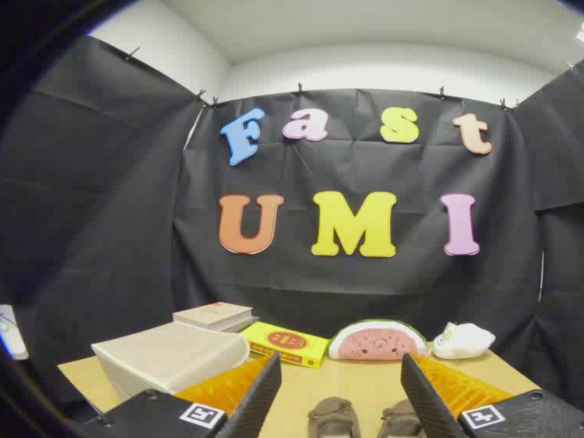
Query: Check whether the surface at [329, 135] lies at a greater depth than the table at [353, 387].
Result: yep
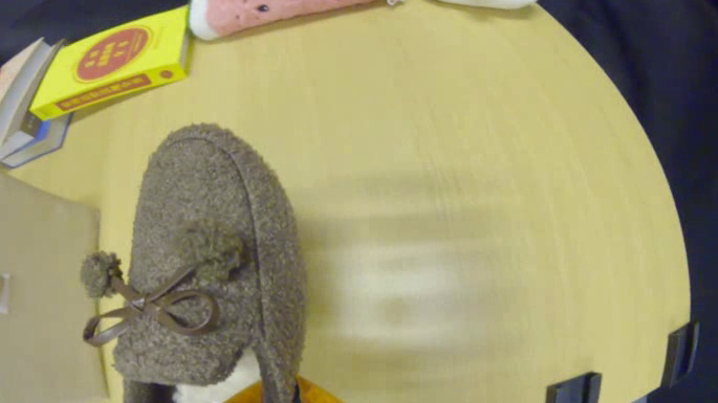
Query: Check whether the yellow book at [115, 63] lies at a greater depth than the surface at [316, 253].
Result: yep
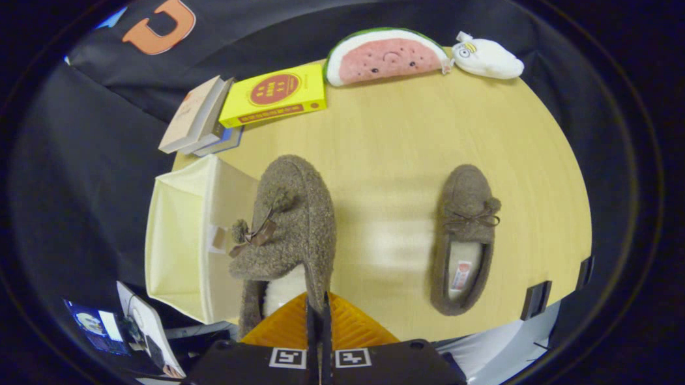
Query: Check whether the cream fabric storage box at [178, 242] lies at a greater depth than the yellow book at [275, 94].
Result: nope
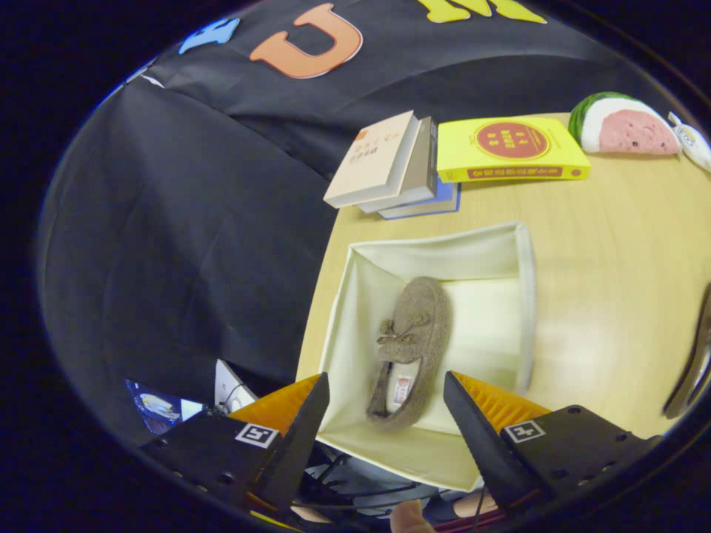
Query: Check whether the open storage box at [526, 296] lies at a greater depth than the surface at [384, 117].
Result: nope
